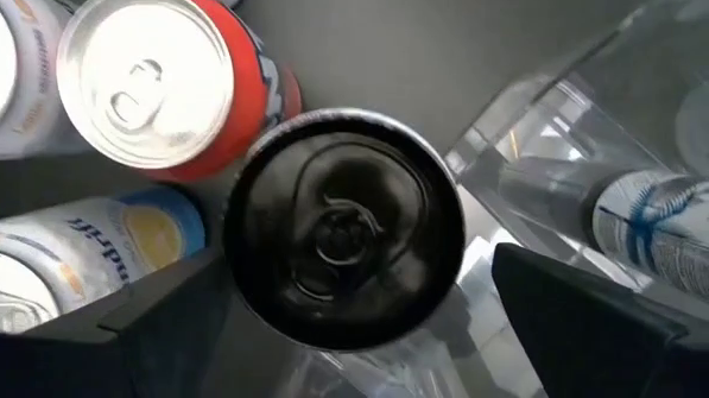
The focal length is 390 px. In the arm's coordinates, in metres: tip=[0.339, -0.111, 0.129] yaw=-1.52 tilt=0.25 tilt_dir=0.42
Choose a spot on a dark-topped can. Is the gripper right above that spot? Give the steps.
Dark-topped can: at (344, 228)
Where the gripper would land: (365, 251)
Error right in the image ≈ -0.006 m
Error up in the image ≈ 0.006 m
Image right, in the arm's axes = (cos(yaw), sin(yaw)) = (cos(-1.52), sin(-1.52)) = (0.051, -0.999)
Image up, in the arm's axes = (-sin(yaw), cos(yaw)) = (0.999, 0.051)
Move = error right × image right + error up × image up = -0.006 × (0.051, -0.999) + 0.006 × (0.999, 0.051) = (0.006, 0.006) m
New position = tip + move = (0.339, -0.111) + (0.006, 0.006) = (0.345, -0.105) m
Length of the move = √(0.006² + 0.006²) = 0.008 m
Lined up (within 0.02 m)? 0.008 < 0.02, so yes
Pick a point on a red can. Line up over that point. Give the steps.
Red can: at (175, 83)
Where the gripper would land: (365, 251)
Error right in the image ≈ -0.058 m
Error up in the image ≈ 0.048 m
Image right, in the arm's axes = (cos(yaw), sin(yaw)) = (cos(-1.52), sin(-1.52)) = (0.051, -0.999)
Image up, in the arm's axes = (-sin(yaw), cos(yaw)) = (0.999, 0.051)
Move = error right × image right + error up × image up = -0.058 × (0.051, -0.999) + 0.048 × (0.999, 0.051) = (0.045, 0.060) m
New position = tip + move = (0.339, -0.111) + (0.045, 0.060) = (0.384, -0.051) m
Length of the move = √(0.045² + 0.060²) = 0.075 m
Lined up before moving (within 0.02 m)? 0.075 ≥ 0.02, so no
